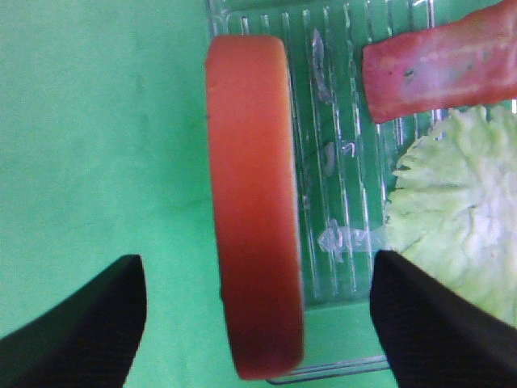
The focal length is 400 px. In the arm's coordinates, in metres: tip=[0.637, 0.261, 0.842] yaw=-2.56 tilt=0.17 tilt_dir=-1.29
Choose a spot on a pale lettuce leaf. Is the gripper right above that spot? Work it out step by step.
Pale lettuce leaf: at (460, 210)
Spot straight below the gripper: (256, 281)
Offset right in the picture: about 0.115 m
Offset up in the picture: about -0.002 m
Picture right, in the arm's axes = (cos(yaw), sin(yaw)) = (cos(-2.56), sin(-2.56)) = (-0.836, -0.549)
Picture up, in the arm's axes = (-sin(yaw), cos(yaw)) = (0.549, -0.836)
Move = offset right * picture right + offset up * picture up = 0.115 * (-0.836, -0.549) + (-0.002) * (0.549, -0.836) = (-0.097, -0.061) m
Target = tip + move = (0.637, 0.261) + (-0.097, -0.061) = (0.540, 0.200) m
Length of the move = sqrt((-0.097)^2 + (-0.061)^2) = 0.115 m
Lined up (within 0.02 m)? 0.115 >= 0.02, so no
